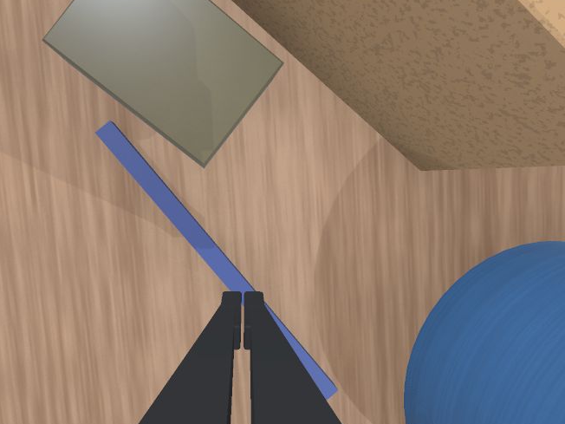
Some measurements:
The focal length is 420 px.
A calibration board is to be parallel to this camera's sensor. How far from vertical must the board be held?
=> 78 degrees
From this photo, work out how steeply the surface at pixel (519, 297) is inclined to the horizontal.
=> 89 degrees
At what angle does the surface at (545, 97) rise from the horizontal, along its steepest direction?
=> 90 degrees
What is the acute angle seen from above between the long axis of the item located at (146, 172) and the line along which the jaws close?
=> 50 degrees
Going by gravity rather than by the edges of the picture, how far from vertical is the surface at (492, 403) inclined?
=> 1 degree
